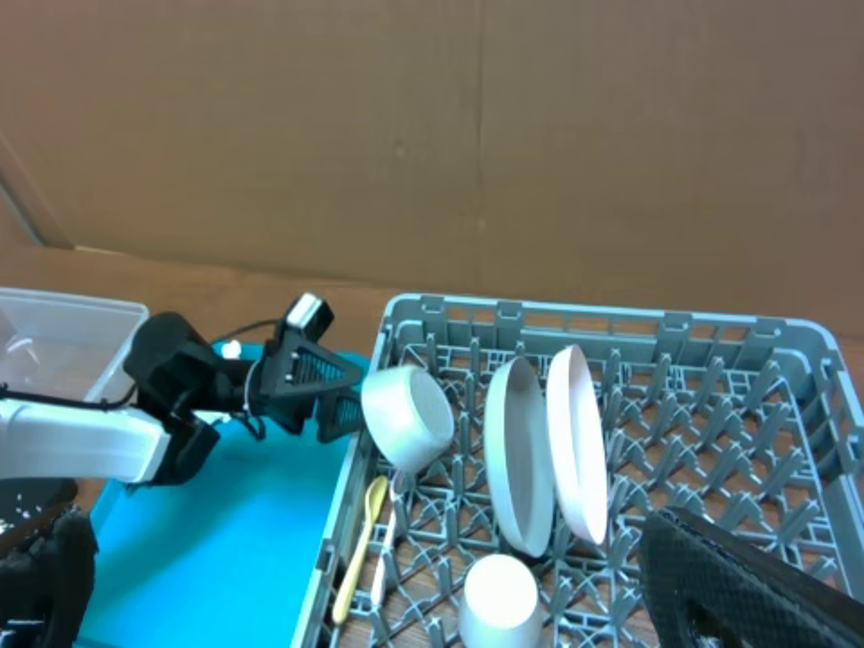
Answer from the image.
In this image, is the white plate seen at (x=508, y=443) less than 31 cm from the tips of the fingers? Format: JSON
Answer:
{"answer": false}
